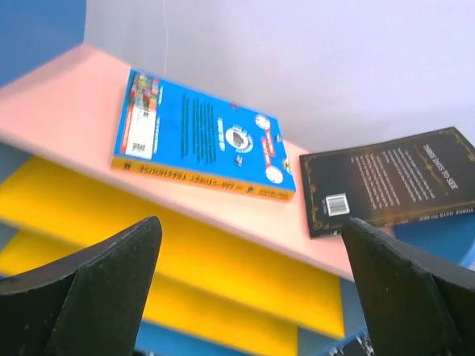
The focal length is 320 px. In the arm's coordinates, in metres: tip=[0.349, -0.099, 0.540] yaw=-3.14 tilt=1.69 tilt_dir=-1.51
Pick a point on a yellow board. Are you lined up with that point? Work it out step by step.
Yellow board: pixel (178, 307)
Where the gripper would land if lowered straight down: below the picture
Error right in the picture ≈ 0.046 m
Error up in the picture ≈ 0.146 m
Picture right, in the arm's axes = (cos(yaw), sin(yaw)) = (cos(-3.14), sin(-3.14)) = (-1.000, -0.002)
Picture up, in the arm's axes = (-sin(yaw), cos(yaw)) = (0.002, -1.000)
Move = error right * picture right + error up * picture up = 0.046 * (-1.000, -0.002) + 0.146 * (0.002, -1.000) = (-0.046, -0.146) m
New position = tip + move = (0.349, -0.099) + (-0.046, -0.146) = (0.303, -0.245) m
Distance to move = sqrt((-0.046)^2 + (-0.146)^2) = 0.153 m
Lined up (within 0.02 m)? 0.153 >= 0.02, so no
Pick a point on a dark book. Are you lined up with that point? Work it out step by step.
Dark book: pixel (431, 175)
Where the gripper would land if lowered straight down: below the picture
Error right in the picture ≈ 0.244 m
Error up in the picture ≈ 0.195 m
Picture right, in the arm's axes = (cos(yaw), sin(yaw)) = (cos(-3.14), sin(-3.14)) = (-1.000, -0.002)
Picture up, in the arm's axes = (-sin(yaw), cos(yaw)) = (0.002, -1.000)
Move = error right * picture right + error up * picture up = 0.244 * (-1.000, -0.002) + 0.195 * (0.002, -1.000) = (-0.244, -0.195) m
New position = tip + move = (0.349, -0.099) + (-0.244, -0.195) = (0.105, -0.294) m
Distance to move = sqrt((-0.244)^2 + (-0.195)^2) = 0.312 m
Lined up (within 0.02 m)? 0.312 >= 0.02, so no
